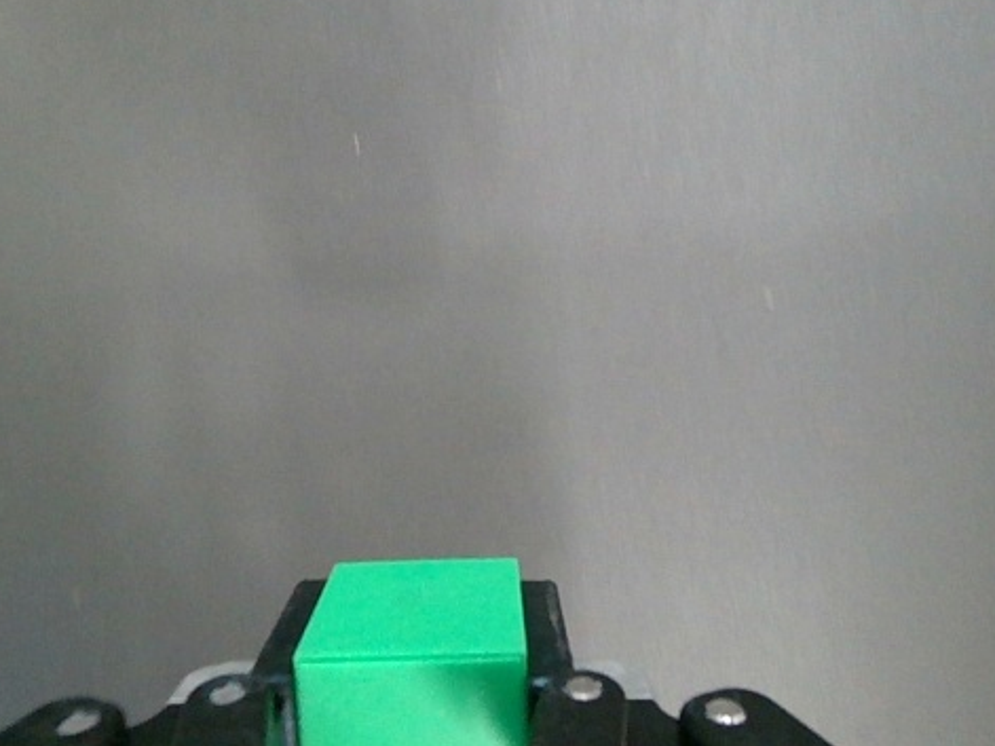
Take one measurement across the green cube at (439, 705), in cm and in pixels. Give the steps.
Actual size ≈ 3.3 cm
Edge pixels: (300, 710), (526, 703)
Size in the image = √((526 − 300)² + (710 − 703)²) = 226 px
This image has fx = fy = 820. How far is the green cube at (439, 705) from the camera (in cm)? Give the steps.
Depth = focal length × actual size ÷ size in the image = 820 × 3.3 ÷ 226 = 12.0 cm
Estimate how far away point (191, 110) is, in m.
0.25
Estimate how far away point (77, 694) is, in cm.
29.1
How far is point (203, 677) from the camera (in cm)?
13.4
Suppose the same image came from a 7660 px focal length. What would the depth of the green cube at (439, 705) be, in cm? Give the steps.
Depth = focal length × actual size ÷ size in the image = 7660 × 3.3 ÷ 226 = 111.8 cm
